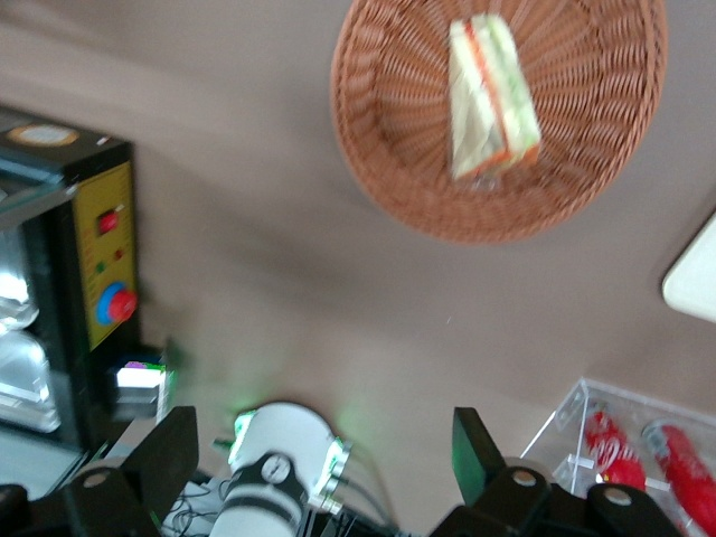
In camera coordinates, the tray seen at x=695, y=274 has a depth of 49.9 cm.
The spot at pixel x=433, y=446 is at a depth of 71.2 cm.
Between the sandwich seen at x=493, y=96 and the basket seen at x=382, y=167, the greater distance from the camera belongs to the basket.
The spot at pixel x=15, y=204 has a depth from the camera of 38.4 cm.
